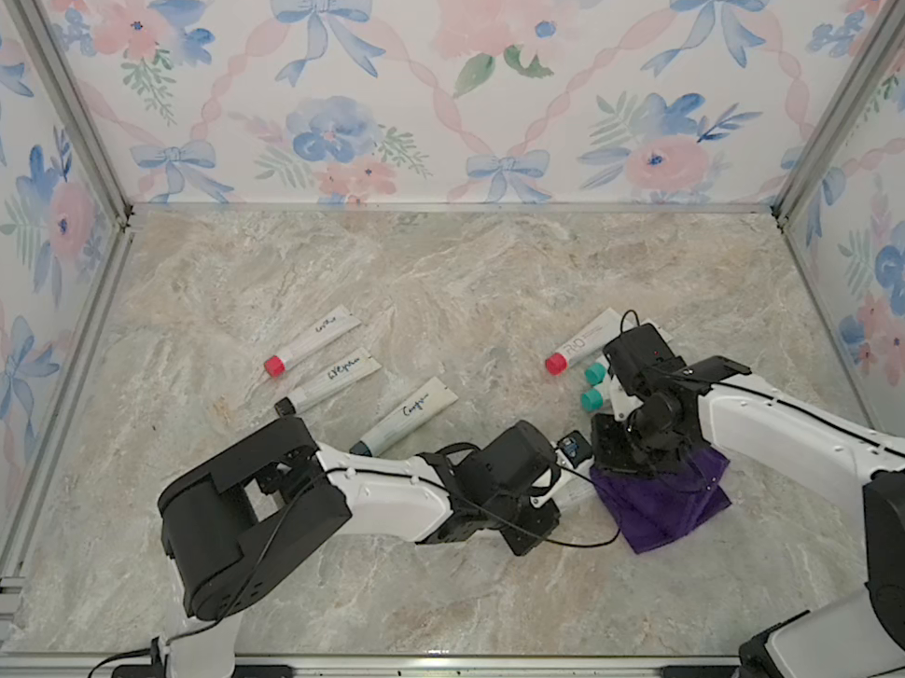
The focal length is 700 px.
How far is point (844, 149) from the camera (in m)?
1.114
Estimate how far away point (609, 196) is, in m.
1.256
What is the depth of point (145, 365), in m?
1.030
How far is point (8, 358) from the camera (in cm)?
93.9
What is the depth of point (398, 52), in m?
1.039
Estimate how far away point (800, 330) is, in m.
1.072
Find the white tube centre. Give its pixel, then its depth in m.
(434, 398), 0.989 m
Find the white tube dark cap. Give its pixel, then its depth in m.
(349, 370), 1.013 m
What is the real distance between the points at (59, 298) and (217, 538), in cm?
74.1
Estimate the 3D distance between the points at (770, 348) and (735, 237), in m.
0.230
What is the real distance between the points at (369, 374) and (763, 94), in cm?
75.0
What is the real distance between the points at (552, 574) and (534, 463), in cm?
22.1
